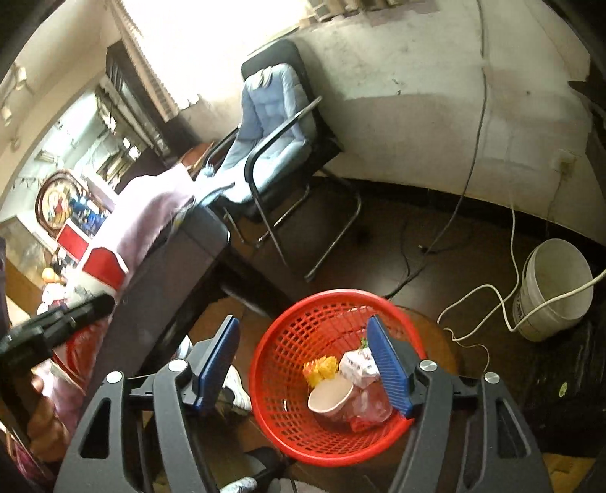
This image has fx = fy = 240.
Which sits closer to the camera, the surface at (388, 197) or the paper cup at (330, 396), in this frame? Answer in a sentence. Comparing the surface at (388, 197) and the paper cup at (330, 396), the smaller distance from the camera belongs to the paper cup at (330, 396).
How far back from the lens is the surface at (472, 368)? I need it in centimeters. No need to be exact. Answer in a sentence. Measured from the camera, the surface at (472, 368) is 52 centimeters away.
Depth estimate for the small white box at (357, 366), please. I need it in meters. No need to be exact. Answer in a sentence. The distance between the lens and the small white box at (357, 366) is 0.27 meters.
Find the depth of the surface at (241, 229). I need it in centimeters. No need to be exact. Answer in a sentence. From the viewpoint of this photo, the surface at (241, 229) is 152 centimeters away.
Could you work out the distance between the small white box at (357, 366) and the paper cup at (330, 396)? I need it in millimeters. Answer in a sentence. The segment joining the small white box at (357, 366) and the paper cup at (330, 396) has a length of 66 millimeters.
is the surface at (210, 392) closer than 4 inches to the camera yes
